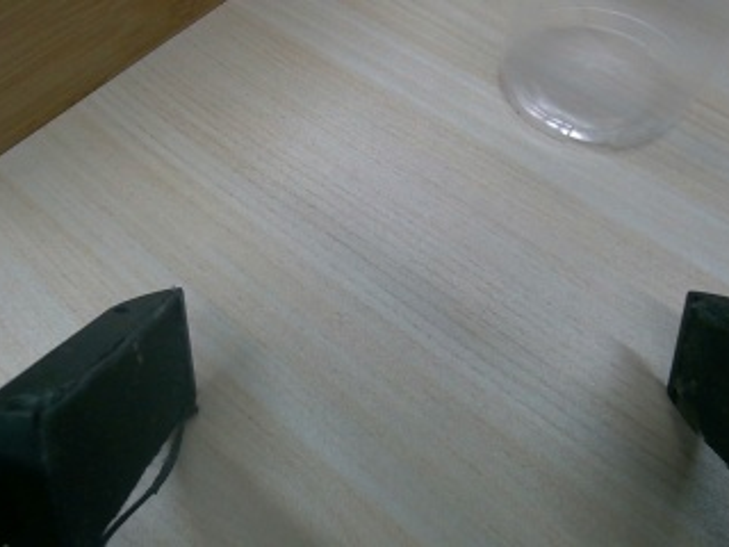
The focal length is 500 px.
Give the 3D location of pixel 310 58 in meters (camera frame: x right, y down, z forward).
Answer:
(-0.015, -0.061, 0.140)

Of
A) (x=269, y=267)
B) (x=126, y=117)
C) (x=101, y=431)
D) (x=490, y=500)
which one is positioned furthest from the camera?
(x=126, y=117)

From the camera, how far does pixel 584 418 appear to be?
93 millimetres

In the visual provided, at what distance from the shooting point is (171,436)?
0.094m

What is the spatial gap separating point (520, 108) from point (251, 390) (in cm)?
9.7

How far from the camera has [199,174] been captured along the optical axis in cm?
12.2

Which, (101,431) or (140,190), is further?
(140,190)

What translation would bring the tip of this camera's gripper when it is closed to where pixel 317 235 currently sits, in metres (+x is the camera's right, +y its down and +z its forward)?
(-0.024, -0.017, 0.002)

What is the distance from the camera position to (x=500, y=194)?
11.7cm

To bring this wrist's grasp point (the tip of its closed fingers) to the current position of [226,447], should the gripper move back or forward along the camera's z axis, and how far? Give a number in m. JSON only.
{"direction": "back", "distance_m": 0.018}

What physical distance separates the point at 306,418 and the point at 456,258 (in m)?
0.047

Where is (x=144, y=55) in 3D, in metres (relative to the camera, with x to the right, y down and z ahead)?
(-0.062, -0.062, 0.142)

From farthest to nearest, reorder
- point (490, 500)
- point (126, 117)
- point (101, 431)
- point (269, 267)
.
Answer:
point (126, 117) → point (269, 267) → point (490, 500) → point (101, 431)

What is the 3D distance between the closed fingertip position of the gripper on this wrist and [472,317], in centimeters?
1.3

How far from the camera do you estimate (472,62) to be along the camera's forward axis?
13.8 cm

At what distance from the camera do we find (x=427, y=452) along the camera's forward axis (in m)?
0.092

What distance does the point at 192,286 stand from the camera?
4.29 inches

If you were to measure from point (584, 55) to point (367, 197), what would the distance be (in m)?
0.075

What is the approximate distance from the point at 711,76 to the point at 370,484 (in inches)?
5.48

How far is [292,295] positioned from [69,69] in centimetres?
8.5

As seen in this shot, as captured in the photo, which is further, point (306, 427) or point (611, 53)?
point (611, 53)

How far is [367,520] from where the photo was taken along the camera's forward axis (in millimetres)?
87

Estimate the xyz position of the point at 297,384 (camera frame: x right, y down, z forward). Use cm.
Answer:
(-1.3, 2.2, 9.8)

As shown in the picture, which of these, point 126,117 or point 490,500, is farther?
point 126,117

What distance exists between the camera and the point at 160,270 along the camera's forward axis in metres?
0.111

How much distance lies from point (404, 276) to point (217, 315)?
41mm

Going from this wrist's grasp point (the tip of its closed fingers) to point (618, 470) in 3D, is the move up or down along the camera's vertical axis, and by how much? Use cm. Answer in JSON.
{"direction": "down", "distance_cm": 2.8}
